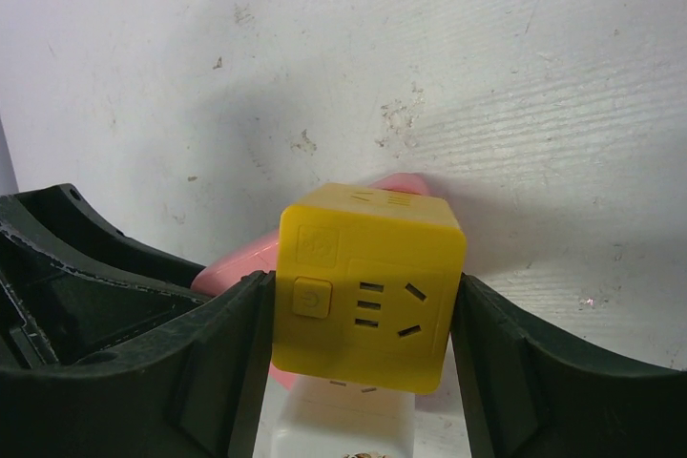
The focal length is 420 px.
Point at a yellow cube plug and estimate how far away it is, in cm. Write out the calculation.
Pixel: (371, 297)
Opposite edges: (275, 272), (455, 300)
Span in the image = sqrt((455 - 275)**2 + (300 - 272)**2) = 182 px
Physical span ~ 5.8 cm
Depth = focal length * physical span / span in the image = 420 * 5.8 / 182 = 13.4 cm
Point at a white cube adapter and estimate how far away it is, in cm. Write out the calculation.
Pixel: (343, 420)
Opposite edges: (279, 416), (414, 416)
Span in the image = 414 - 279 = 135 px
Physical span ~ 5.5 cm
Depth = focal length * physical span / span in the image = 420 * 5.5 / 135 = 17.1 cm
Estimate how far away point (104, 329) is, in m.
0.187
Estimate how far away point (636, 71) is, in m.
0.158
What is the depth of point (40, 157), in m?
0.492
